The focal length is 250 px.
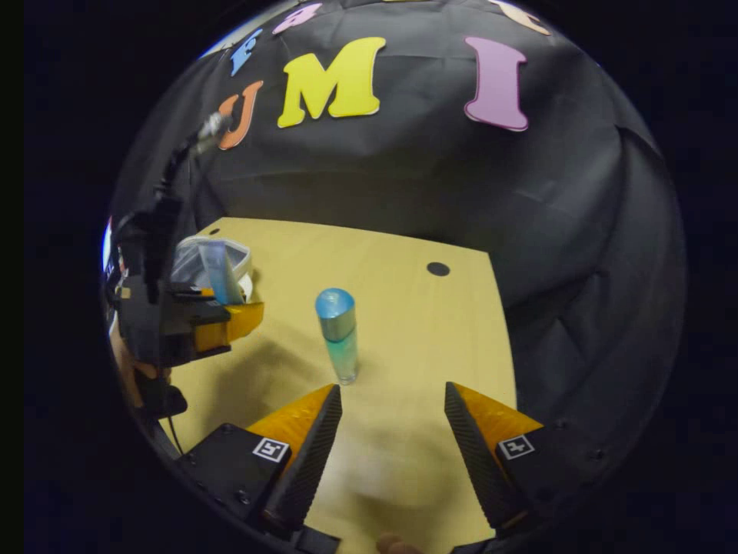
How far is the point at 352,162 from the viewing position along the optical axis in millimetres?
665

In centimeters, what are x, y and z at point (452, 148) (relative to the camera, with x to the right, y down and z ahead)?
(20.5, -38.5, 55.6)

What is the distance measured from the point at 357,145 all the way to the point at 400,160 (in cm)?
13.1

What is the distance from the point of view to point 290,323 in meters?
0.46

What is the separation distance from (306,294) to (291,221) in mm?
453

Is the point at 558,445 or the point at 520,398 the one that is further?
the point at 520,398

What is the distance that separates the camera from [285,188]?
0.79m

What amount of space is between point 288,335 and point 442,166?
0.59 meters

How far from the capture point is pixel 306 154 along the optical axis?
68.7 centimetres

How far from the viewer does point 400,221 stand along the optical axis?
74.4 centimetres

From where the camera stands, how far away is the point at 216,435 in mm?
66

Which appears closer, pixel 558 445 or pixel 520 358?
pixel 558 445

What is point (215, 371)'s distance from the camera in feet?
1.15

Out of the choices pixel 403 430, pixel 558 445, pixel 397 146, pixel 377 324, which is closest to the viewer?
pixel 558 445

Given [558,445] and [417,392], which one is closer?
[558,445]

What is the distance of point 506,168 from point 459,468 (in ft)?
2.40

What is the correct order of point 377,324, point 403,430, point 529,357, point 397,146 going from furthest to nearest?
point 529,357, point 397,146, point 377,324, point 403,430

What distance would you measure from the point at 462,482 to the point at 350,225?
31.49 inches

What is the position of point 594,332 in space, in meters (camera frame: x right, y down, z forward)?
(0.782, 0.199, 0.596)

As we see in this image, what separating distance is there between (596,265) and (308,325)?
2.905 ft

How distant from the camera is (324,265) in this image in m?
0.62

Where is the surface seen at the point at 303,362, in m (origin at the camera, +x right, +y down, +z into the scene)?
(-0.110, 0.154, 0.379)

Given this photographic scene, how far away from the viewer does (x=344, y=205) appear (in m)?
0.77
